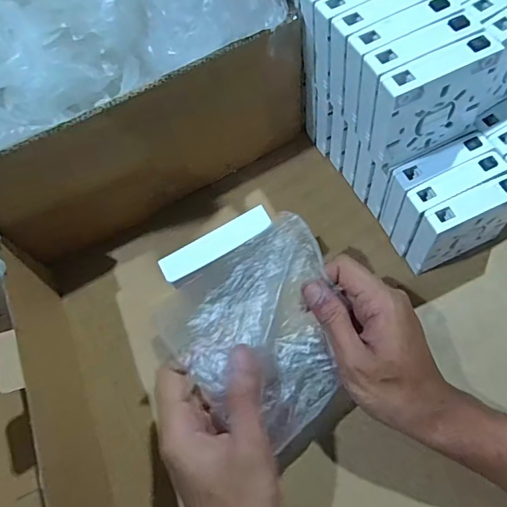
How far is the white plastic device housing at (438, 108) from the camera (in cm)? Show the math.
Opposite edges: (371, 128), (505, 66)
Physical span: about 10.8 cm
Span in pixels = sqrt((505 - 371)^2 + (128 - 66)^2) = 148 px
Focal length: about 470 px
Depth = focal length * physical span / span in pixels = 470 * 10.8 / 148 = 34.3 cm
